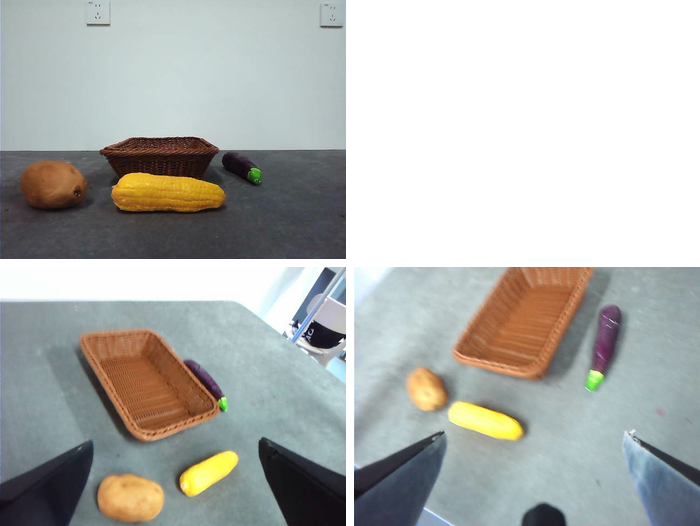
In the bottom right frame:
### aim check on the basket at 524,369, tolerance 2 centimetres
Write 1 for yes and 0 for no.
0

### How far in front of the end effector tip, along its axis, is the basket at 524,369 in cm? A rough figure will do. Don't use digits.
Twenty-seven centimetres.

